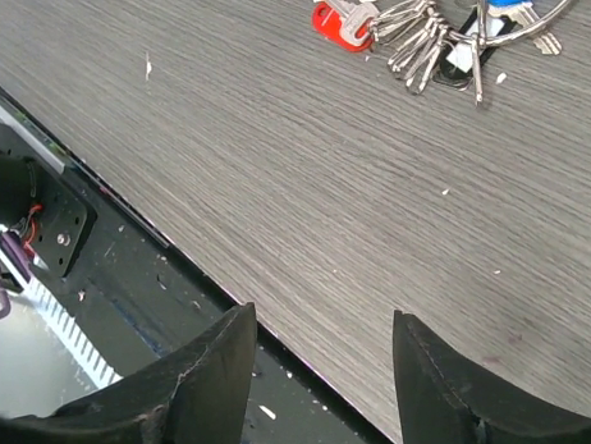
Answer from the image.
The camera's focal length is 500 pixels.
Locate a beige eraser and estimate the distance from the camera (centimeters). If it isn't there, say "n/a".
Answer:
n/a
How far to the left or right of where the gripper is pointing is the keys at (431, 21)? Tell me briefly. If it isn't there, say "n/a".
Answer:
Maybe 5.6 centimetres to the right.
